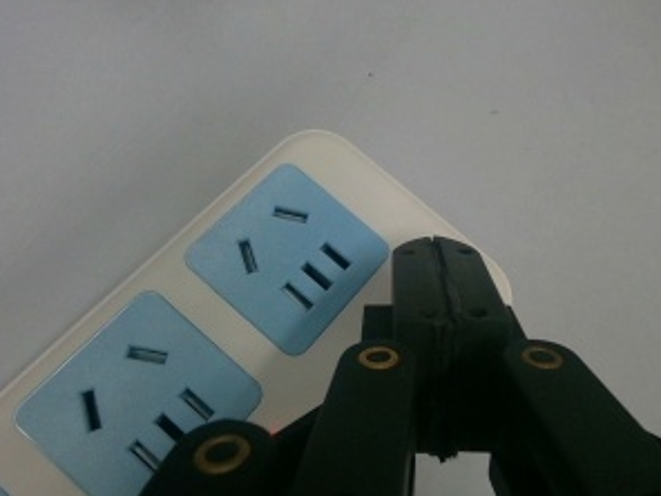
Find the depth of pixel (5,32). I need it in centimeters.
16.4 centimeters

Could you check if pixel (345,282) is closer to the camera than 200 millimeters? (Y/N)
Y

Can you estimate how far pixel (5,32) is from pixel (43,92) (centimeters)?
2.6 centimeters

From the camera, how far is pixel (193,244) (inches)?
4.4 inches

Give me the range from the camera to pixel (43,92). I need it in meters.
0.158 meters

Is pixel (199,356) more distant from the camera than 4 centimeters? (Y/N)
Y

